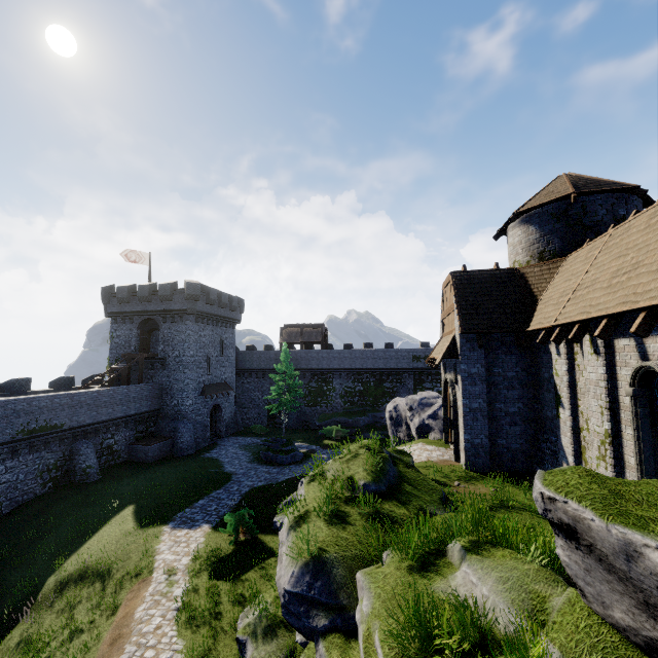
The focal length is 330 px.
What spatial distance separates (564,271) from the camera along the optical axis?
13.2 metres

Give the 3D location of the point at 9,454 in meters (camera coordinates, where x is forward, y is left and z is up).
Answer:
(20.81, 20.19, -7.97)

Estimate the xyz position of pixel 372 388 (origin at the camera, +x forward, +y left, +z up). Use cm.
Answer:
(4344, -577, -781)

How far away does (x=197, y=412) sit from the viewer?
1358 inches

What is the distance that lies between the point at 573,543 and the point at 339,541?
17.4 feet

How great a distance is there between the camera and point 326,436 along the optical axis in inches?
1446

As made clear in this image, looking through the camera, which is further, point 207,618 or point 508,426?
point 508,426

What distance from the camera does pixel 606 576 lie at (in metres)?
3.90

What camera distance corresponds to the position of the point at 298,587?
729cm

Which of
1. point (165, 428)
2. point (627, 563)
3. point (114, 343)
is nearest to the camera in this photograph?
point (627, 563)

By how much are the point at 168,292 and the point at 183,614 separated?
28.3 m

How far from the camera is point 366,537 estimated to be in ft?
24.5

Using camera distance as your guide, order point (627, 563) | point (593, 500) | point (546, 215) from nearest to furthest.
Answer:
point (627, 563) → point (593, 500) → point (546, 215)

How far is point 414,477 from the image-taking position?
11.3 meters

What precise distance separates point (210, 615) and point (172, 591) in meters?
2.45

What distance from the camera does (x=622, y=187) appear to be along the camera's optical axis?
45.2 feet

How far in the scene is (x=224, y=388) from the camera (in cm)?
3912

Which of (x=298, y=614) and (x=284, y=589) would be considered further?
(x=284, y=589)

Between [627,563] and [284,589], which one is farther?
[284,589]

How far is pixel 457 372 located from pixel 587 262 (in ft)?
21.4

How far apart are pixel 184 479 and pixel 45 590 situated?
33.1ft

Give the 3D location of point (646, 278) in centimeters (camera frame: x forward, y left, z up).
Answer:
(762, -734, 118)

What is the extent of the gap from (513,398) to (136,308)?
116ft
